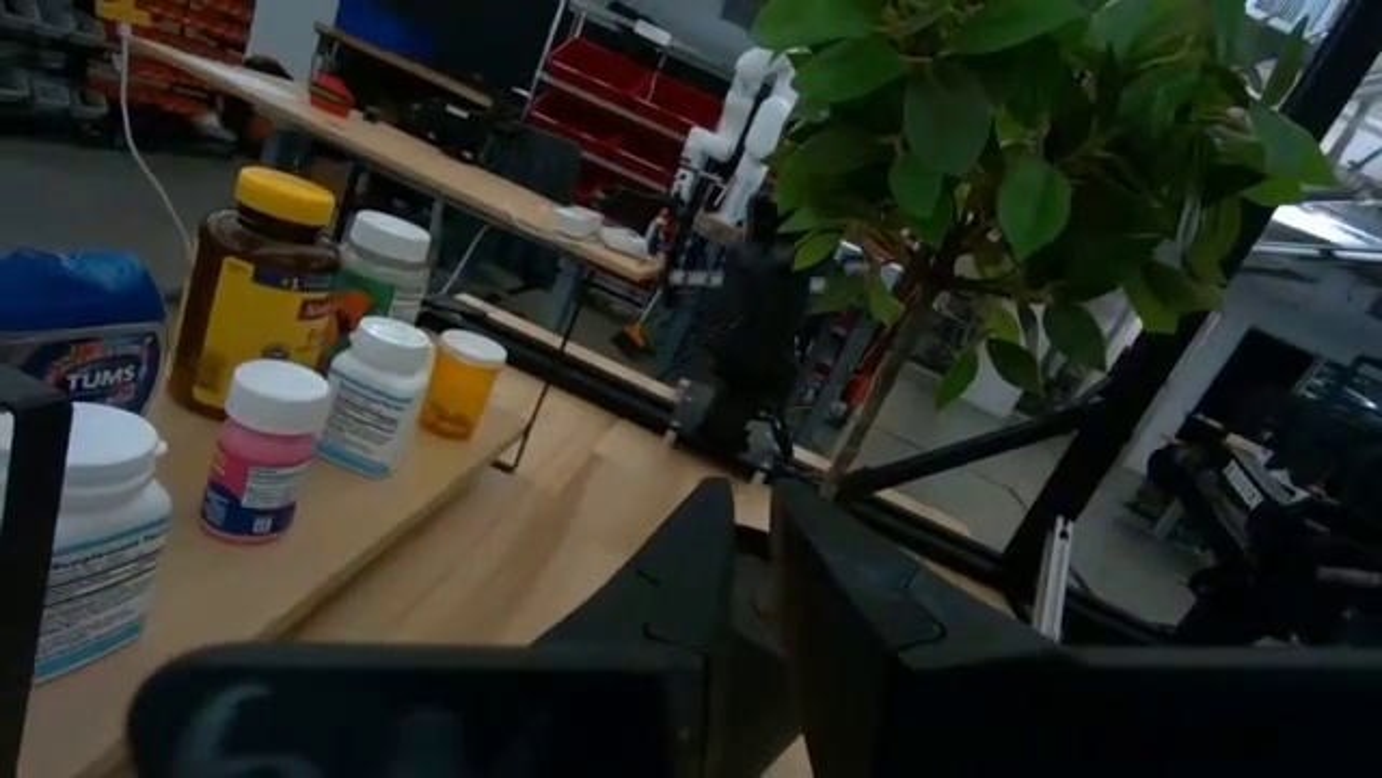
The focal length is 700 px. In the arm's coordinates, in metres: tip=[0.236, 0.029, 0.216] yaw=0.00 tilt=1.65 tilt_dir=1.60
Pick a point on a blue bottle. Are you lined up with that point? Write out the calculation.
Blue bottle: at (78, 325)
Spot straight below the gripper: below the image
Error right in the image ≈ -0.246 m
Error up in the image ≈ 0.186 m
Image right, in the arm's axes = (cos(yaw), sin(yaw)) = (cos(0.00), sin(0.00)) = (1.000, 0.000)
Image up, in the arm's axes = (-sin(yaw), cos(yaw)) = (0.000, 1.000)
Move = error right * image right + error up * image up = -0.246 * (1.000, 0.000) + 0.186 * (0.000, 1.000) = (-0.246, 0.186) m
New position = tip + move = (0.236, 0.029) + (-0.246, 0.186) = (-0.010, 0.215) m
Length of the move = sqrt((-0.246)^2 + 0.186^2) = 0.308 m
Lined up (within 0.02 m)? 0.308 >= 0.02, so no
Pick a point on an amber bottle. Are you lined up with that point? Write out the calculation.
Amber bottle: at (255, 292)
Spot straight below the gripper: below the image
Error right in the image ≈ -0.226 m
Error up in the image ≈ 0.269 m
Image right, in the arm's axes = (cos(yaw), sin(yaw)) = (cos(0.00), sin(0.00)) = (1.000, 0.000)
Image up, in the arm's axes = (-sin(yaw), cos(yaw)) = (0.000, 1.000)
Move = error right * image right + error up * image up = -0.226 * (1.000, 0.000) + 0.269 * (0.000, 1.000) = (-0.226, 0.269) m
New position = tip + move = (0.236, 0.029) + (-0.226, 0.269) = (0.010, 0.298) m
Length of the move = sqrt((-0.226)^2 + 0.269^2) = 0.351 m
Lined up (within 0.02 m)? 0.351 >= 0.02, so no
